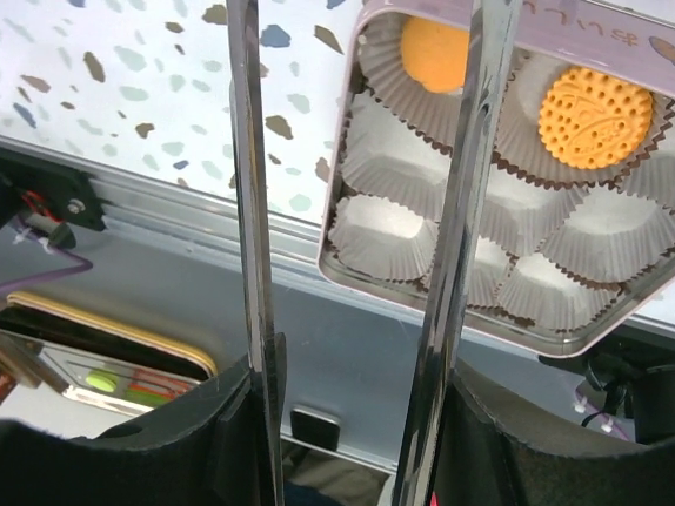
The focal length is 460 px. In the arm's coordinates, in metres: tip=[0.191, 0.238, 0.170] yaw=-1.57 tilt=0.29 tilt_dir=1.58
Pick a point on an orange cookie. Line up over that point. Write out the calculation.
Orange cookie: pixel (596, 116)
Spot straight below the gripper: (427, 138)
Gap right in the image ≈ 0.072 m
Gap up in the image ≈ 0.017 m
Image right, in the arm's axes = (cos(yaw), sin(yaw)) = (cos(-1.57), sin(-1.57)) = (0.001, -1.000)
Image up, in the arm's axes = (-sin(yaw), cos(yaw)) = (1.000, 0.001)
Move = gap right × image right + gap up × image up = 0.072 × (0.001, -1.000) + 0.017 × (1.000, 0.001) = (0.017, -0.072) m
Target = tip + move = (0.191, 0.238) + (0.017, -0.072) = (0.208, 0.166) m
Distance to move = √(0.017² + (-0.072)²) = 0.074 m
Lined up already (within 0.02 m)? 0.074 ≥ 0.02, so no
